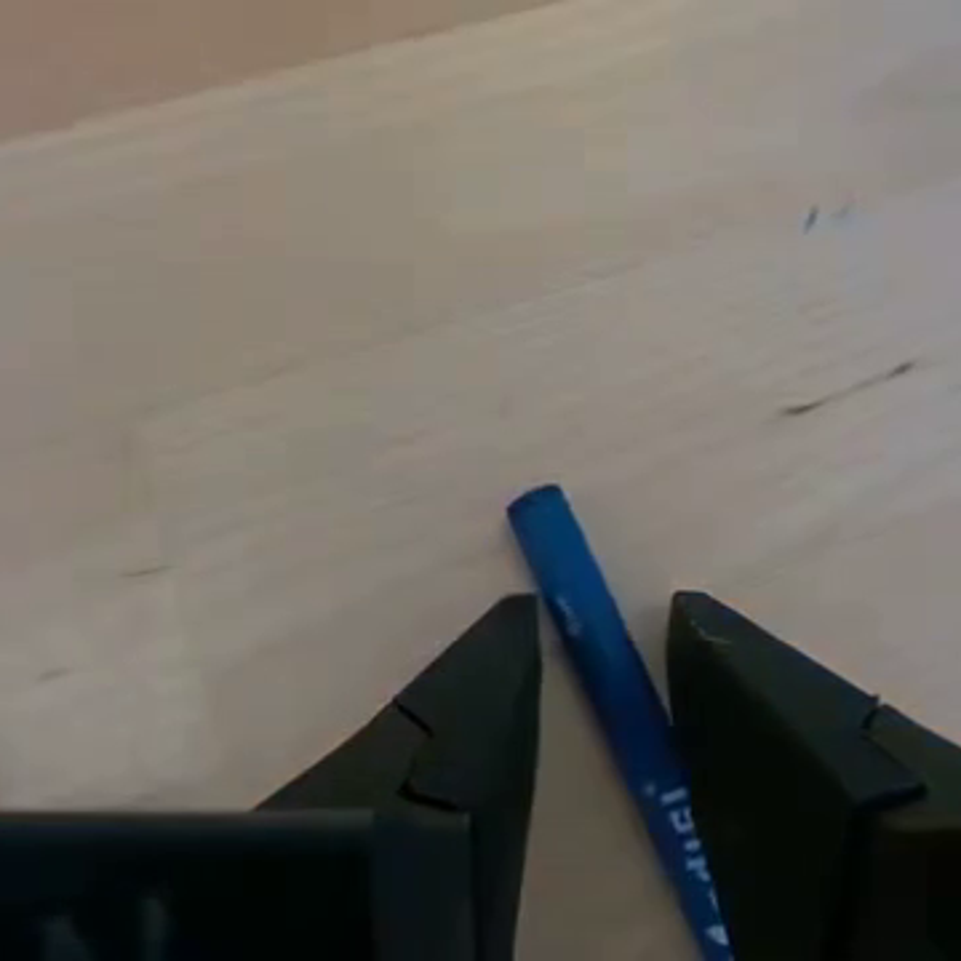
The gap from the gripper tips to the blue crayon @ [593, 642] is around 0.6 cm.
